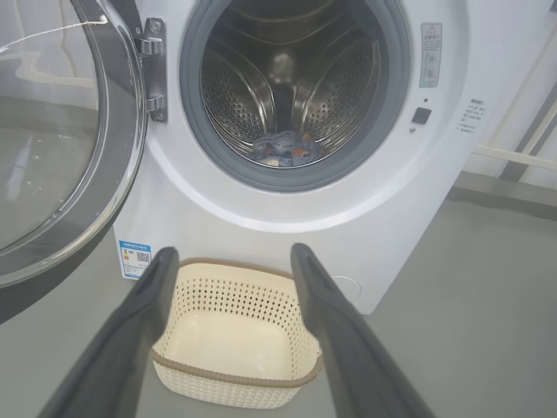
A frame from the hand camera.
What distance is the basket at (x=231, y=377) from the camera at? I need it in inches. 14.6 inches
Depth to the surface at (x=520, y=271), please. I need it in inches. 39.1 inches
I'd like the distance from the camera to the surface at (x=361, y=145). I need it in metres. 0.467 metres
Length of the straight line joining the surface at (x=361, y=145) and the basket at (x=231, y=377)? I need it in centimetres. 39.0 centimetres
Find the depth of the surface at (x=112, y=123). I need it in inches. 11.4 inches
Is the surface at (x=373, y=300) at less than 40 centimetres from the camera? No
